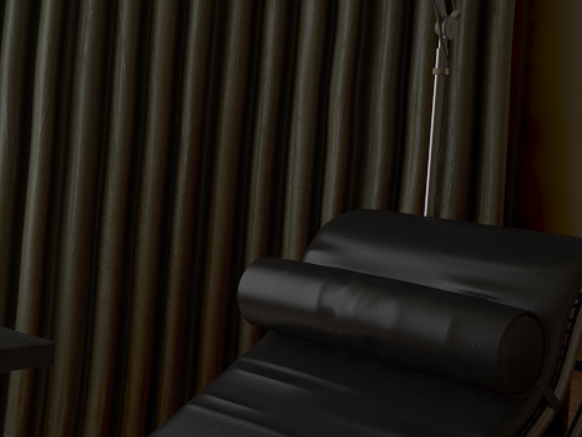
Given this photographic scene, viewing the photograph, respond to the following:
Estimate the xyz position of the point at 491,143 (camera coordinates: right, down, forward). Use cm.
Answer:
(50, -19, 280)

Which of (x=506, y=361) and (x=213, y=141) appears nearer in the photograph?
(x=506, y=361)

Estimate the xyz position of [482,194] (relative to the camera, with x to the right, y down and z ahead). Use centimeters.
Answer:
(48, -6, 281)

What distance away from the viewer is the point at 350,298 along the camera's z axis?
185cm

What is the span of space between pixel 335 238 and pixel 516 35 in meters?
1.17

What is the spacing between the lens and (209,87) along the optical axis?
9.49 ft

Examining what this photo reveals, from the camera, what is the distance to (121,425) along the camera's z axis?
2.87 metres

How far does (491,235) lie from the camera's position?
1.95 meters

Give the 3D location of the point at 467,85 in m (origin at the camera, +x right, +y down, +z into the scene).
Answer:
(0.44, -0.34, 2.79)

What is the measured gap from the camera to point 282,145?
2927 mm

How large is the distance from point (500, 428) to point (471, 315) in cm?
17

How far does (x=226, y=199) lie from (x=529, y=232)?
1.08 m

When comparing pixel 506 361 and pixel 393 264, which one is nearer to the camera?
pixel 506 361

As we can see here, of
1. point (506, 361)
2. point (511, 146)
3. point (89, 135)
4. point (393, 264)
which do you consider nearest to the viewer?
point (506, 361)

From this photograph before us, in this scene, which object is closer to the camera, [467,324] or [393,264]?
[467,324]

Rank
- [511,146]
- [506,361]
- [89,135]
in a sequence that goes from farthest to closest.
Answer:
1. [511,146]
2. [89,135]
3. [506,361]

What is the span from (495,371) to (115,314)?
1.37 m

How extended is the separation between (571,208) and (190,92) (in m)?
1.02

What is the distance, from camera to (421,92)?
279cm

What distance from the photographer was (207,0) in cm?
279

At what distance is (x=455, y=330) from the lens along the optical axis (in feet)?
5.59

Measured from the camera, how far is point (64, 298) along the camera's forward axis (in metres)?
2.80

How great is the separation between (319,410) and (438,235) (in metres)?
0.39
